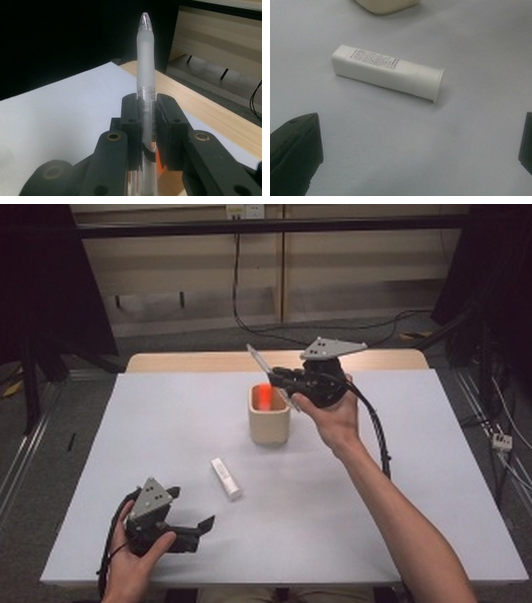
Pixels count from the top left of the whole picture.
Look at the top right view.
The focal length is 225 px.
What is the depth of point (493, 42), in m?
0.24
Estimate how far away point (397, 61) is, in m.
0.17
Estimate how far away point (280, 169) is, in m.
0.07
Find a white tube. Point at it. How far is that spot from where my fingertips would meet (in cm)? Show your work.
Where the fingertips would meet: at (418, 123), depth ~ 11.4 cm
White tube: at (387, 71), depth ~ 17.0 cm
Forward = object depth - fingertip depth = 17.0 - 11.4 = 5.6 cm
Right of the fingertips ~ -1.9 cm
Down from the fingertips ~ -3.5 cm
Distance = sqrt(forward**2 + right**2 + down**2) = sqrt(5.6**2 + (-1.9)**2 + (-3.5)**2) = 6.9 cm
